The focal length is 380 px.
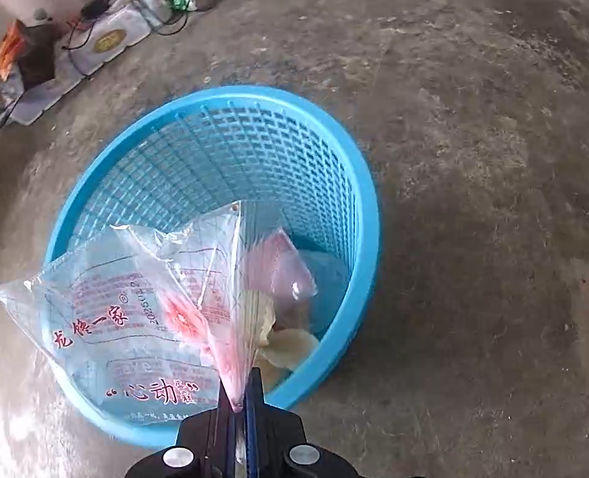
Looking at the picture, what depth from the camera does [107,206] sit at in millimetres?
296

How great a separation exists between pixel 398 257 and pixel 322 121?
22.4 centimetres

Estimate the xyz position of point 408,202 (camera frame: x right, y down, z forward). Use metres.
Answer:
(0.136, -0.046, 0.433)

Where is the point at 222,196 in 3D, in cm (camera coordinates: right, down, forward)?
(-7.0, -4.3, 36.6)

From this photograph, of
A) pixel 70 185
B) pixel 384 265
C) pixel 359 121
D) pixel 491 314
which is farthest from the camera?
pixel 70 185

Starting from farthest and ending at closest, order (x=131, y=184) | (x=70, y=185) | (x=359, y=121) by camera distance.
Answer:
(x=70, y=185) → (x=359, y=121) → (x=131, y=184)

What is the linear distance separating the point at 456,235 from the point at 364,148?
0.534 ft

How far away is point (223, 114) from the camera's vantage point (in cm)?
27.5

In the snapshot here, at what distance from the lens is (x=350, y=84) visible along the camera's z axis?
0.531 metres

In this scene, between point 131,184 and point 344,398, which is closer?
point 131,184

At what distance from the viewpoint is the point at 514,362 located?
33.0cm

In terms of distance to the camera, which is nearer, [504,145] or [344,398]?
[344,398]

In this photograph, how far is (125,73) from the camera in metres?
0.747

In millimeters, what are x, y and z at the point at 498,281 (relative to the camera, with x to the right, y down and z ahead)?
(226, 38, 368)

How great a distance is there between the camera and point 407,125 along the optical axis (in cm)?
47.6

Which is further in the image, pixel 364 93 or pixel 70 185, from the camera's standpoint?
pixel 70 185

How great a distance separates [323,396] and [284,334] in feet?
0.286

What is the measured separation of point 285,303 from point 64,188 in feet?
1.823

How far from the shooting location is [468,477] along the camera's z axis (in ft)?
0.967

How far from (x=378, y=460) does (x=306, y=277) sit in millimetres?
204

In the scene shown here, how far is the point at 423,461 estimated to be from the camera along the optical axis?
31.5 centimetres

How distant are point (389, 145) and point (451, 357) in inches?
10.62

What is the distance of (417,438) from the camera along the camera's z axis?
32.7cm
